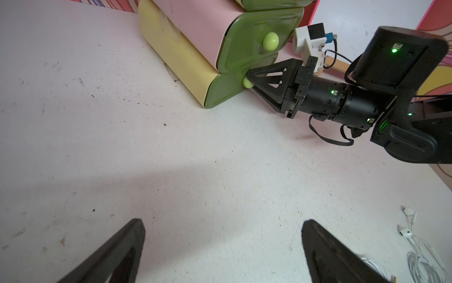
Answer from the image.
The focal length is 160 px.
| the drawer near <226, 31> target offset from fingertips | left 0mm, then up 108mm, then forward 142mm |
